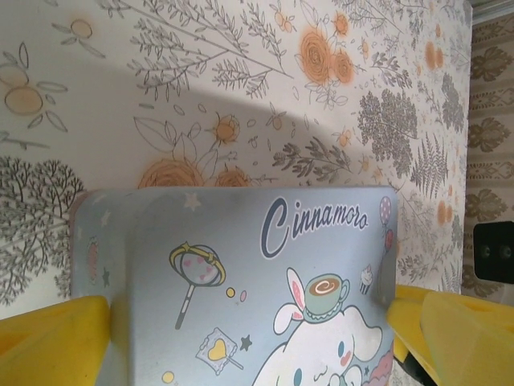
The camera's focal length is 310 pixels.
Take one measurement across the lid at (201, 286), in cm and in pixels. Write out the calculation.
Actual span ≈ 17.5 cm
Edge pixels: (71, 286), (394, 286)
Span in pixels = 394 − 71 = 323 px
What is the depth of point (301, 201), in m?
0.13
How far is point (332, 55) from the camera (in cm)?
27.9
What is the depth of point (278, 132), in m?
0.23
